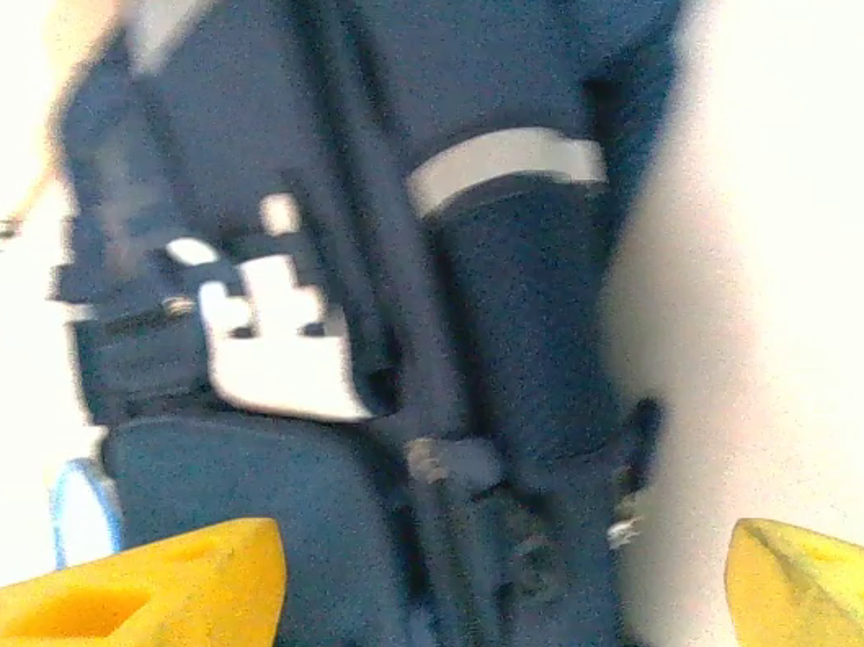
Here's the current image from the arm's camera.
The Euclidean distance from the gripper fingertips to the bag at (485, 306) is 79 mm.
